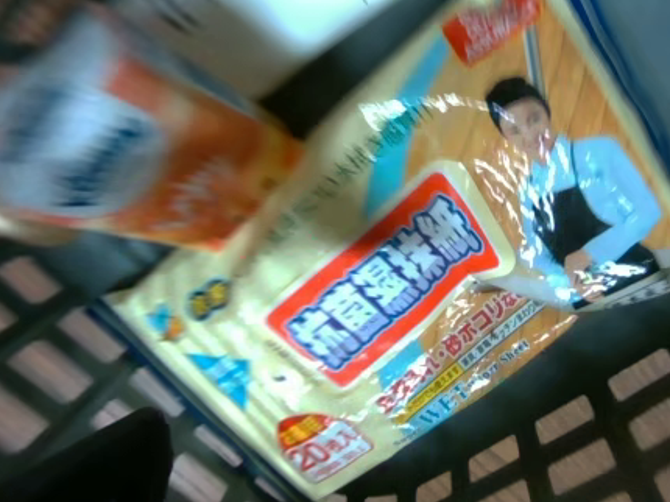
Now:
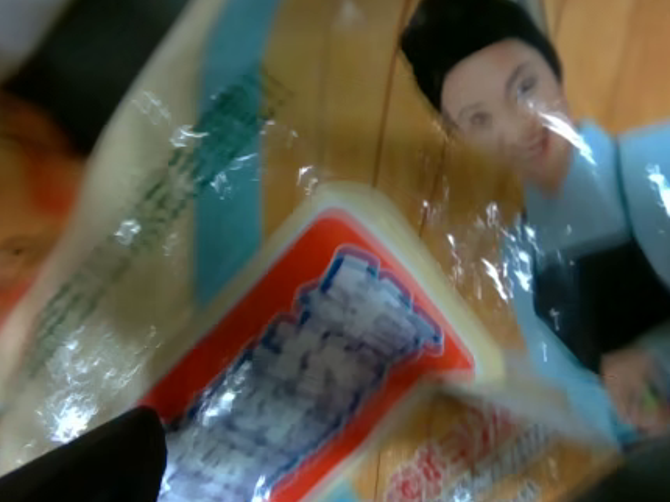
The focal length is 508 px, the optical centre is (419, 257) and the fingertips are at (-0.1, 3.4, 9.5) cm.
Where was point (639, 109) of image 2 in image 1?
[582, 131]
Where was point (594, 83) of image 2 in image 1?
[563, 119]
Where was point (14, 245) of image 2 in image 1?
[266, 184]
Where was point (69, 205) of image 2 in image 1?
[293, 164]
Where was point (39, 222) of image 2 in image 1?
[280, 172]
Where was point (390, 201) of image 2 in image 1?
[466, 171]
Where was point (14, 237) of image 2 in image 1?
[268, 179]
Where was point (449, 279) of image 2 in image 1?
[491, 214]
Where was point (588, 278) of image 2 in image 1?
[557, 206]
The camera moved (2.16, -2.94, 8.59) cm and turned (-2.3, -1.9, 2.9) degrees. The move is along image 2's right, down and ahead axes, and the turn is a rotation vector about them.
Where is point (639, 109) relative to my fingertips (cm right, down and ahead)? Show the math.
Same point in image 1: (582, 131)
Lens distortion: small
Without the rotation = (582, 131) rotated by (2.3, 1.9, -2.9) degrees = (595, 99)
Shift in x = 595 - 639 = -44 px
Pixels from centre = 595 - 419 = 176 px
Depth = (focal length × move right - pixels from centre × move ahead) / shift = (508 × 2.16 - 176 × 8.59) / (-44) = (1097.28 - 1511.84) / (-44) = -414.56 / (-44) = 9.4 cm
Right of the camera = (x - centre x) × depth / focal length = (639 - 419) × 9.4 / 508 = 4.1 cm
Down from the camera = (y - centre y) × depth / focal length = (109 - 257) × 9.4 / 508 = -2.7 cm
From the fingertips = (right, down, depth) - fingertips = (4.1, -2.7, 9.4) - (-0.1, 3.4, 9.5) = (4.2, -6.1, -0.1) cm
Would the fingertips close on that exact spot? no
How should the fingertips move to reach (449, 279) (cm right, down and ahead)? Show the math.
Same point in image 1: (491, 214)
Lens distortion: small
Without the rotation = (491, 214) rotated by (2.3, 1.9, -2.9) degrees = (506, 189)
Shift in y = 189 - 279 = -90 px
Pixels from centre = 189 - 257 = -68 px
Depth = (focal length × move down - pixels from centre × move ahead) / shift = (508 × (-2.94) - (-68) × 8.59) / (-90) = (-1493.52 - (-584.12)) / (-90) = -909.4 / (-90) = 10.1 cm
Right of the camera = (x - centre x) × depth / focal length = (449 - 419) × 10.1 / 508 = 0.6 cm
Down from the camera = (y - centre y) × depth / focal length = (279 - 257) × 10.1 / 508 = 0.4 cm
From the fingertips = (right, down, depth) - fingertips = (0.6, 0.4, 10.1) - (-0.1, 3.4, 9.5) = (0.7, -3.0, 0.6) cm
Would the fingertips close on that exact spot? no
